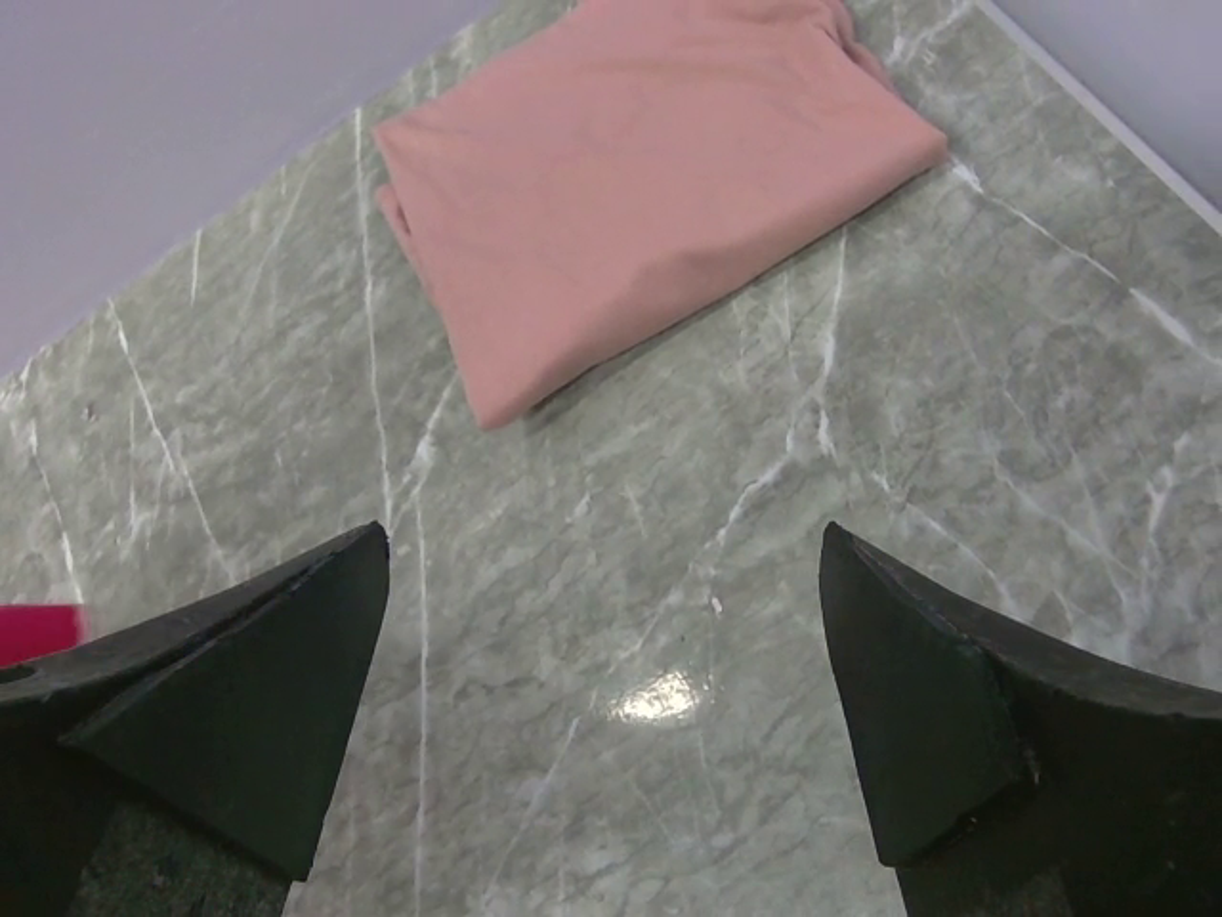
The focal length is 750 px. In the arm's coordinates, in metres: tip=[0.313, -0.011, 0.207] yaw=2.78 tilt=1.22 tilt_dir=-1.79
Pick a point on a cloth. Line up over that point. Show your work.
Cloth: at (625, 167)
Going straight down, the gripper lands at: (787, 630)
Gap right in the image: about -0.060 m
Gap up in the image: about 0.231 m
Image right, in the arm's axes = (cos(yaw), sin(yaw)) = (cos(2.78), sin(2.78)) = (-0.935, 0.354)
Image up, in the arm's axes = (-sin(yaw), cos(yaw)) = (-0.354, -0.935)
Move = gap right * image right + gap up * image up = -0.060 * (-0.935, 0.354) + 0.231 * (-0.354, -0.935) = (-0.026, -0.237) m
Goal = tip + move = (0.313, -0.011) + (-0.026, -0.237) = (0.287, -0.248) m
Length of the move = sqrt((-0.026)^2 + (-0.237)^2) = 0.238 m
Already lined up (within 0.02 m)? 0.238 >= 0.02, so no
